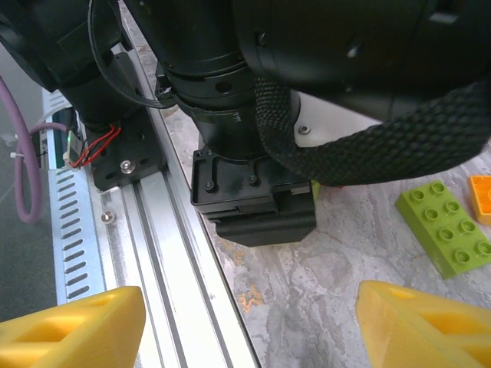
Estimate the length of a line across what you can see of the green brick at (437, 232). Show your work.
Real size ≈ 3.7 cm
Opposite edges: (421, 244), (467, 213)
Apparent size = √((467 - 421)² + (244 - 213)²) = 55 px
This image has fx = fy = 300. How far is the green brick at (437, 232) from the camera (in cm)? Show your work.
Distance = focal length × real size / apparent size = 300 × 3.7 / 55 = 20.2 cm
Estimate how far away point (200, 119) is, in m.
0.136
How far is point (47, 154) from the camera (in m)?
0.326
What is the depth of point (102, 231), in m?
0.264
